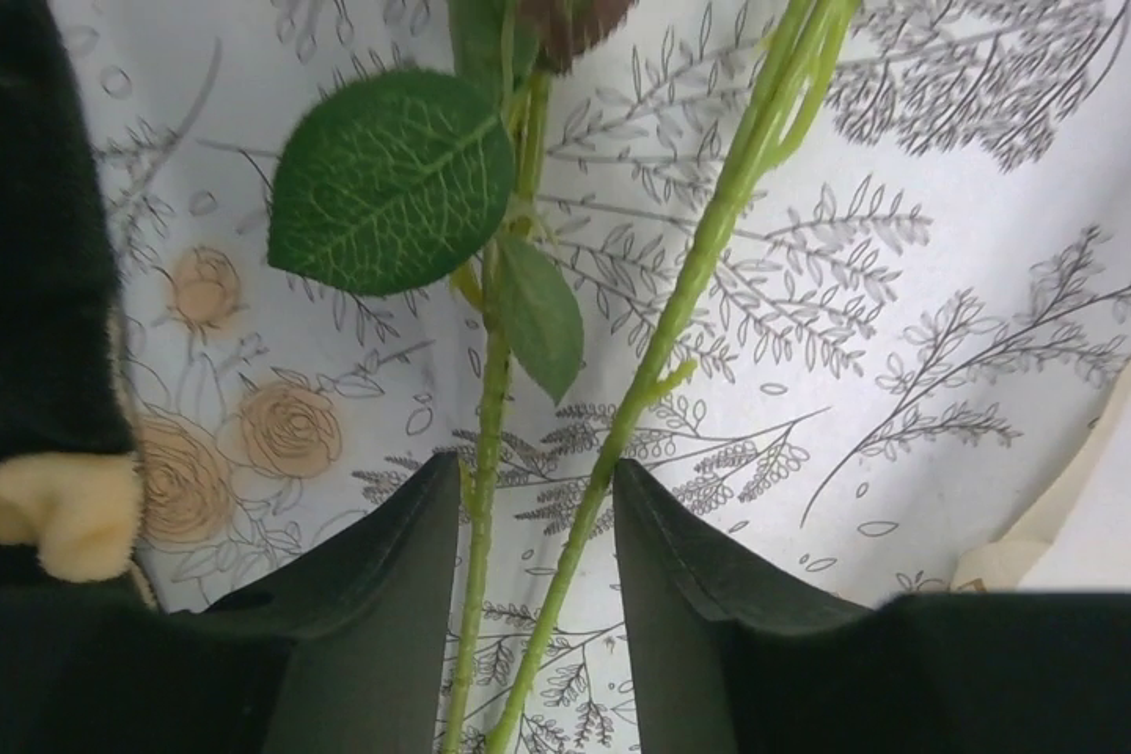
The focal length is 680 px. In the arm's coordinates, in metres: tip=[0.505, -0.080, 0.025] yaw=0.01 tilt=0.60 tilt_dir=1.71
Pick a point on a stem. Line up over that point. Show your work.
Stem: at (803, 58)
Spot straight below the gripper: (546, 443)
Error right in the image ≈ 0.049 m
Error up in the image ≈ 0.083 m
Image right, in the arm's axes = (cos(yaw), sin(yaw)) = (cos(0.01), sin(0.01)) = (1.000, 0.010)
Image up, in the arm's axes = (-sin(yaw), cos(yaw)) = (-0.010, 1.000)
Move = error right * image right + error up * image up = 0.049 * (1.000, 0.010) + 0.083 * (-0.010, 1.000) = (0.048, 0.083) m
Target = tip + move = (0.505, -0.080) + (0.048, 0.083) = (0.553, 0.003) m
Length of the move = sqrt(0.048^2 + 0.083^2) = 0.096 m
Lined up before the move (within 0.02 m)? 0.096 >= 0.02, so no
